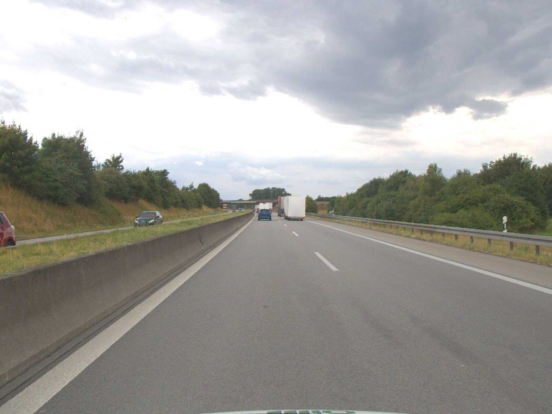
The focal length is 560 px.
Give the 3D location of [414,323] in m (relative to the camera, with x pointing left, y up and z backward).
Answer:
(-1.83, -1.47, -7.35)

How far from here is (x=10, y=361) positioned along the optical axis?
4.91 meters

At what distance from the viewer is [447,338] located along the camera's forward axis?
6.52 m

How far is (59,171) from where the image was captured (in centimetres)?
6103

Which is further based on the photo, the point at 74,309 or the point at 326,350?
the point at 74,309

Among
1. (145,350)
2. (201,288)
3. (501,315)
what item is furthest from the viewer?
(201,288)

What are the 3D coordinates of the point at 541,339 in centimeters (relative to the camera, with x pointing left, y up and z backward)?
(-312, -148, -652)

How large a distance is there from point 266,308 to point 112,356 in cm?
324

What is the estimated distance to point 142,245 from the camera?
1089cm

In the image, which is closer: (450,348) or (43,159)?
(450,348)

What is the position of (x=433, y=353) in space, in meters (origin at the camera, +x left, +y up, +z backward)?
(-1.65, -1.47, -5.86)

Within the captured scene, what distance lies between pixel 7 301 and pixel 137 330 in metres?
1.91

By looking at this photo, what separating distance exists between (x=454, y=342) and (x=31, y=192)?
54.4m

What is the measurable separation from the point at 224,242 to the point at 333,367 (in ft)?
65.3

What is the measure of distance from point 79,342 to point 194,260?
10086mm

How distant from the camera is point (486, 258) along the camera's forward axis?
57.7 ft

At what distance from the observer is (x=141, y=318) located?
7.64 meters

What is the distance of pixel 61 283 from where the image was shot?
6626 millimetres

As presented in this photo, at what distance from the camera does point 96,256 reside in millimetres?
8034

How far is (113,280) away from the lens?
28.5 feet

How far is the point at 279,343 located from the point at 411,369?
1.60m

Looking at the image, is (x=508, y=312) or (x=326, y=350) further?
(x=508, y=312)

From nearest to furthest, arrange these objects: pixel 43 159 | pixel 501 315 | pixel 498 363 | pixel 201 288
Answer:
pixel 498 363 < pixel 501 315 < pixel 201 288 < pixel 43 159
